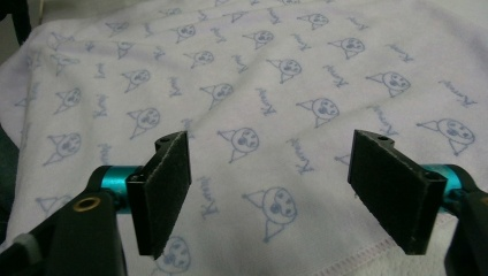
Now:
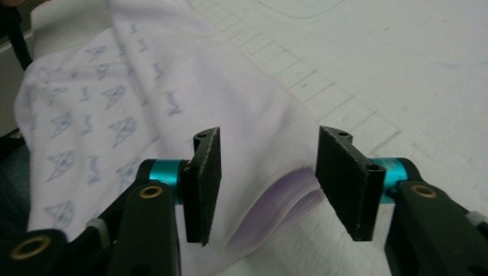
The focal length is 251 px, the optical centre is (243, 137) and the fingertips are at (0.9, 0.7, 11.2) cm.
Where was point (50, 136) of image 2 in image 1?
[52, 111]
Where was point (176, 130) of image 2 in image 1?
[210, 127]
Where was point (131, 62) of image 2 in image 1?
[159, 47]
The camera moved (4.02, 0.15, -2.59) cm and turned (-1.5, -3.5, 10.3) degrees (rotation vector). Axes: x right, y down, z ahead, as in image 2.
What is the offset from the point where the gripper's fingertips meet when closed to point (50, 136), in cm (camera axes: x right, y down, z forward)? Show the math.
Same point in image 1: (52, 111)
Lens distortion: small
With the camera's turn undone = (52, 111) rotated by (1.5, 3.5, -10.3) degrees = (73, 137)
Parallax in x = 73 - 50 = 23 px
Pixels from centre = 73 - 243 = -170 px
Depth = (focal length * move right - pixels from centre * move ahead) / parallax = (251 * 4.02 - (-170) * (-2.59)) / 23 = (1009.02 - 440.3) / 23 = 568.72 / 23 = 24.7 cm
Right of the camera ≈ -19.2 cm
Down from the camera ≈ -0.1 cm
Offset = (right, down, depth) - fingertips = (-19.2, -0.1, 24.7) - (0.9, 0.7, 11.2) = (-20.1, -0.8, 13.5) cm
Would the fingertips close on that exact spot? no
